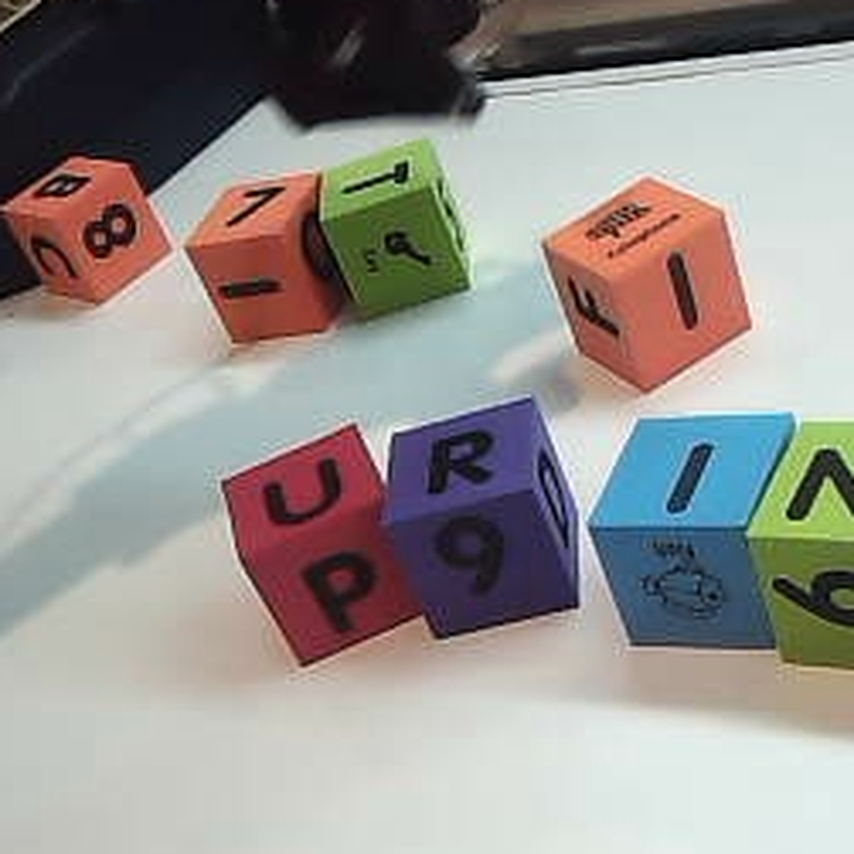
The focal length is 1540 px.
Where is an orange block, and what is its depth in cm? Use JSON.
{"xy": [648, 280], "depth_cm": 55.8}
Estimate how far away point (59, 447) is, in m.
0.695
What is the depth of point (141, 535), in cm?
62.1
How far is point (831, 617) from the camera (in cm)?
43.7
